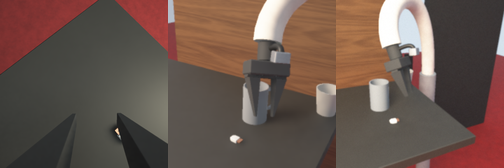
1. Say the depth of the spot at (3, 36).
45.7 inches or so.
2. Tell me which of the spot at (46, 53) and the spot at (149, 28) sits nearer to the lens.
That would be the spot at (46, 53).
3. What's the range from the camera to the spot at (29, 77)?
The camera is 8.1 inches from the spot at (29, 77).
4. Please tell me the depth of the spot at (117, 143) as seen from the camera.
Somewhere near 7.8 inches.
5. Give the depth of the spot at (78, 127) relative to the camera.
7.8 inches from the camera.
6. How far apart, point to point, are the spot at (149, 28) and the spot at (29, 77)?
The distance is about 57.9 inches.
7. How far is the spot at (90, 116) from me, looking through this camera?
Its depth is about 8.0 inches.
